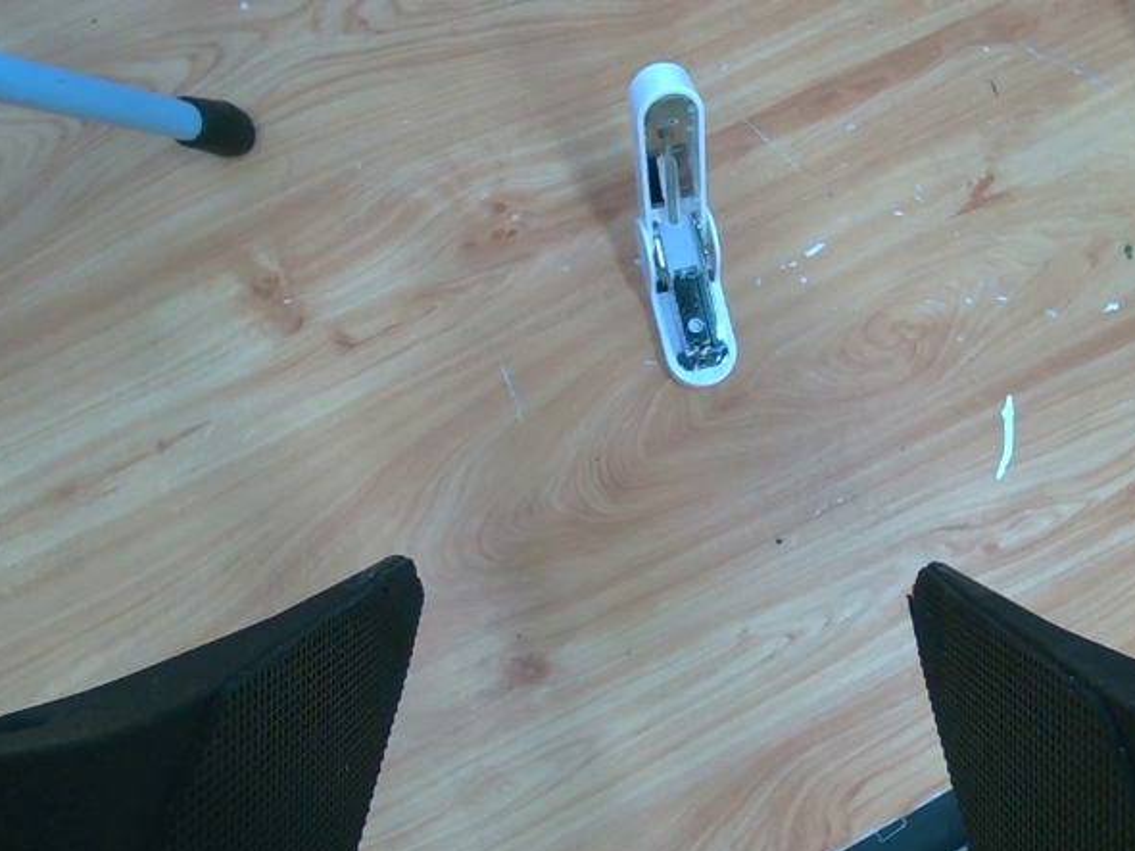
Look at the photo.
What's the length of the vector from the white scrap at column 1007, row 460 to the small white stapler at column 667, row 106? A straight line from the white scrap at column 1007, row 460 to the small white stapler at column 667, row 106 would be 18.8 centimeters long.
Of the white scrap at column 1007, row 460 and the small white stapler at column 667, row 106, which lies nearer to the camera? In this photo, of the white scrap at column 1007, row 460 and the small white stapler at column 667, row 106, the one closer to the camera is the small white stapler.
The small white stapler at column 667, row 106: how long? The longest side of the small white stapler at column 667, row 106 is approximately 11.2 centimeters.
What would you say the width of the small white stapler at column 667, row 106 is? The width across the small white stapler at column 667, row 106 works out to 2.7 centimeters.
